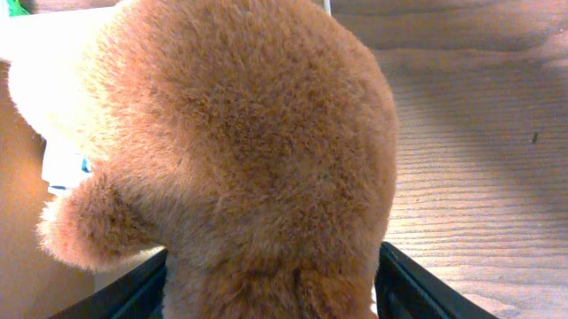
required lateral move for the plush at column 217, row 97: Left
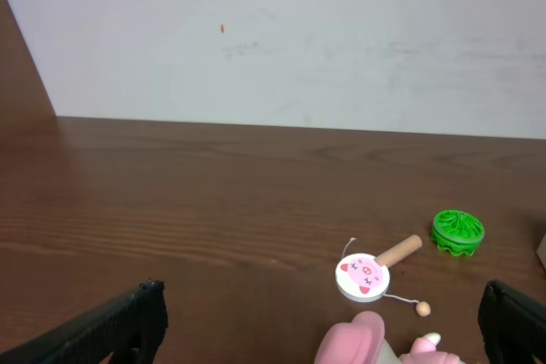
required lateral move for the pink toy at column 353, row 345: Right
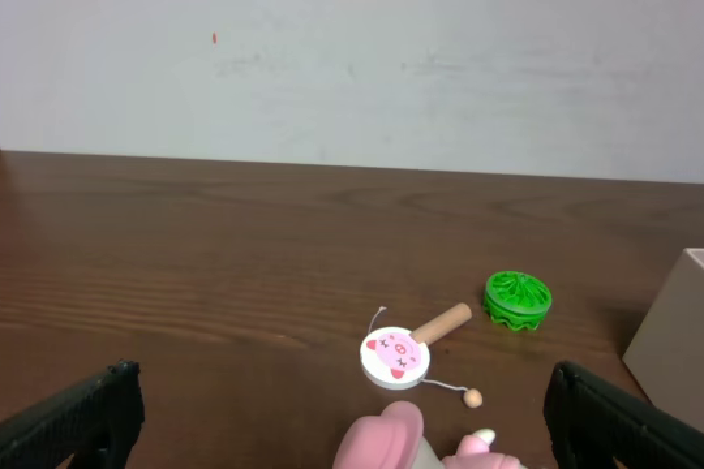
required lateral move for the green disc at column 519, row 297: Right
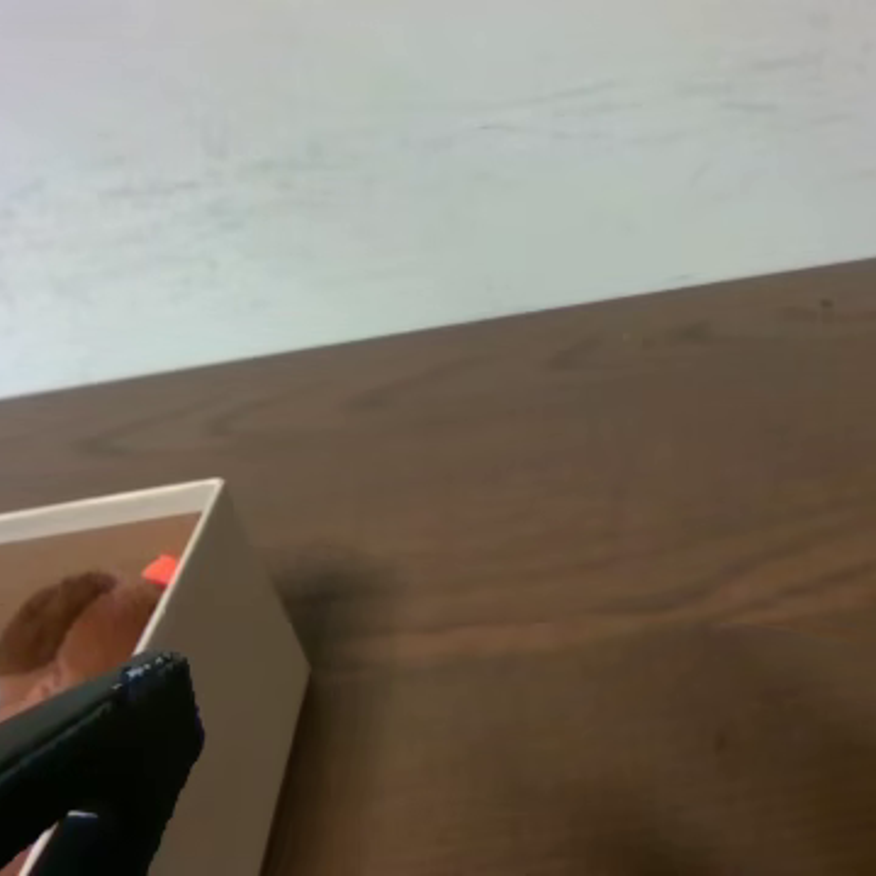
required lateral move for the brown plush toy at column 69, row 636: Left
